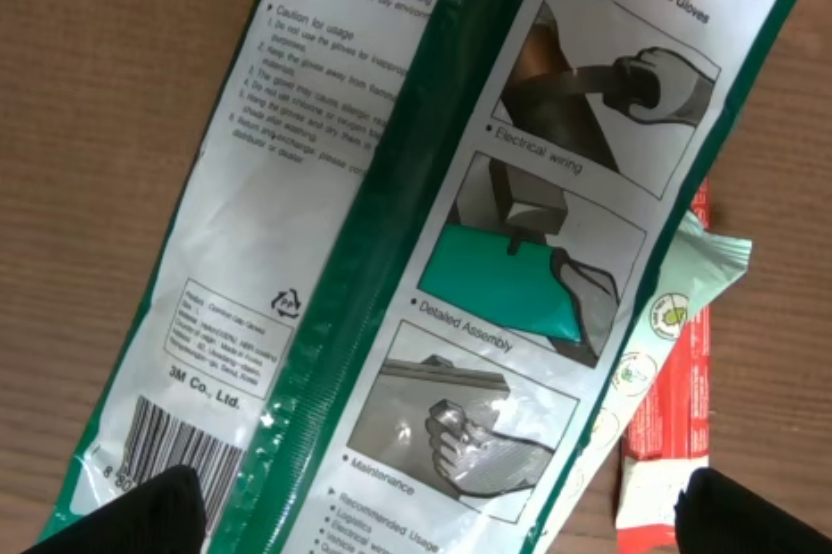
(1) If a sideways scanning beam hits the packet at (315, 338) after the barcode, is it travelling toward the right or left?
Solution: Right.
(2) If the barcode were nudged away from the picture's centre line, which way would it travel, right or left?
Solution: Left.
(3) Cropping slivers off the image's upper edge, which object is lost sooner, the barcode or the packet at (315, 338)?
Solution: The packet.
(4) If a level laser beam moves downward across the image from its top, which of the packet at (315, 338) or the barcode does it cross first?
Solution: The packet.
